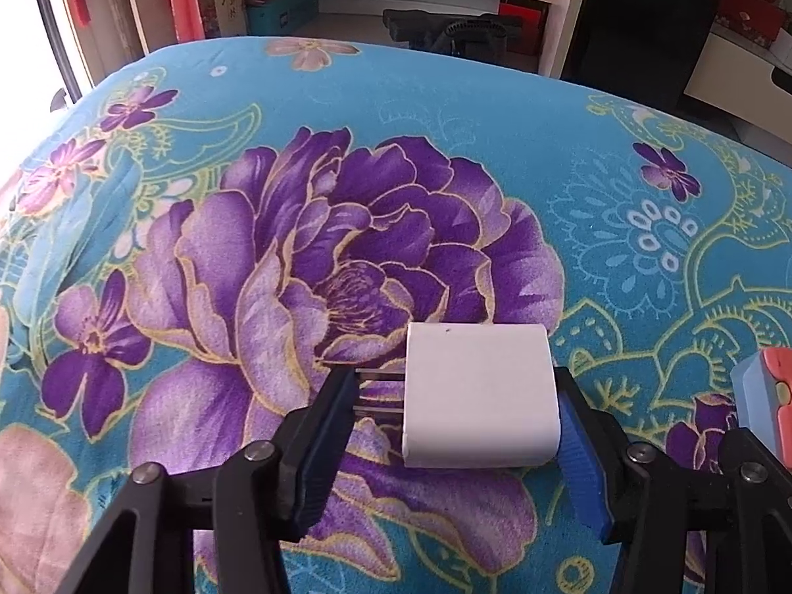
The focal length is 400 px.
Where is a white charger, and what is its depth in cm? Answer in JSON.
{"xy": [479, 383], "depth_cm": 10.5}
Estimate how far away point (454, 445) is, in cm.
9.7
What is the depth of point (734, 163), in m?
0.231
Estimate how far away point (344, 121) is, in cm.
21.7
